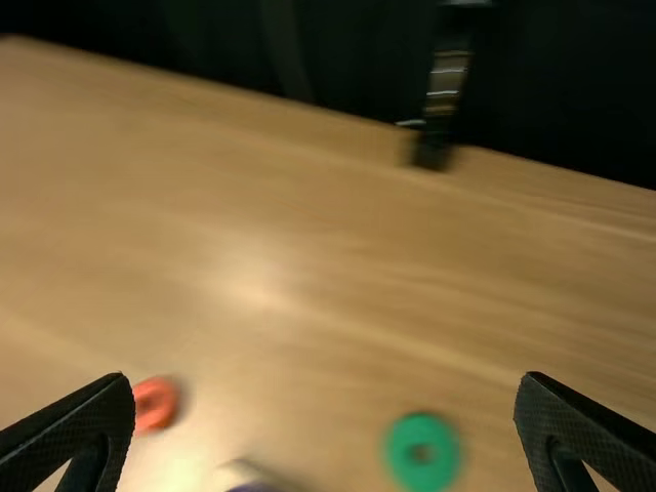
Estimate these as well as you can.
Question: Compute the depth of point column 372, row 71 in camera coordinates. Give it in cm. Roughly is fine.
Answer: Depth: 44 cm.

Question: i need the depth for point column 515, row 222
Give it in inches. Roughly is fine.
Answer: About 16 in.

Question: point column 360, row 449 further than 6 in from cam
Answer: yep

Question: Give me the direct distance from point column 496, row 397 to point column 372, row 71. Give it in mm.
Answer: The distance is about 350 mm.

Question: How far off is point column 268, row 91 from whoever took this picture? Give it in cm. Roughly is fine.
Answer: Looks like 50 cm.

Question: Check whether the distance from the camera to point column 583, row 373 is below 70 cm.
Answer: yep

